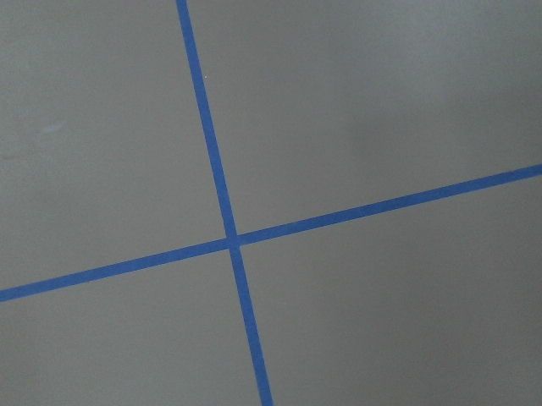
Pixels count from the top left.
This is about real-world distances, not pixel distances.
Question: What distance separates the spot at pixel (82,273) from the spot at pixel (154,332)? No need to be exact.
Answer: ~3 in

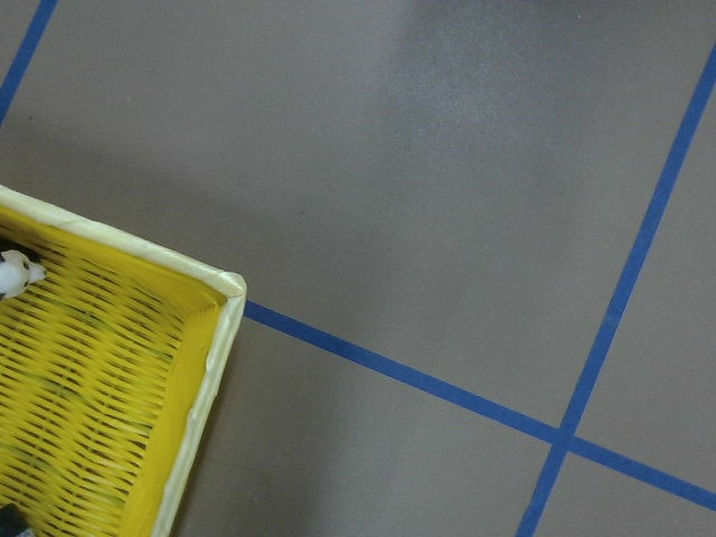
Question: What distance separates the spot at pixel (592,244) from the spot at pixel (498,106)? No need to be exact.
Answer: ~4 in

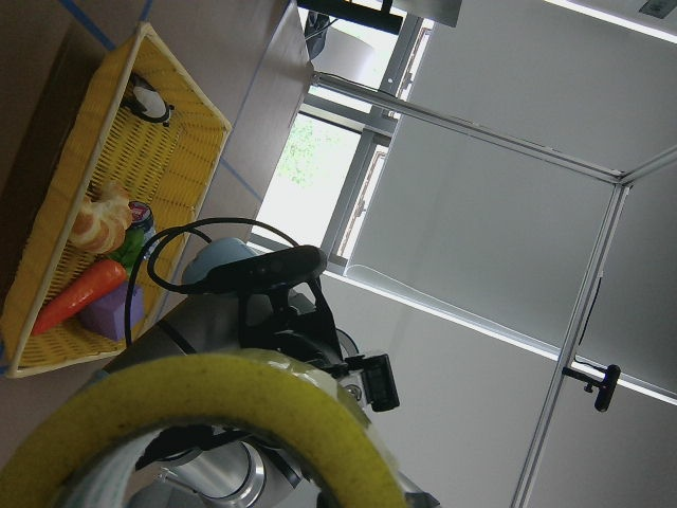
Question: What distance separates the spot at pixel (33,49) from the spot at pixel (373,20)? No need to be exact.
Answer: ~33 in

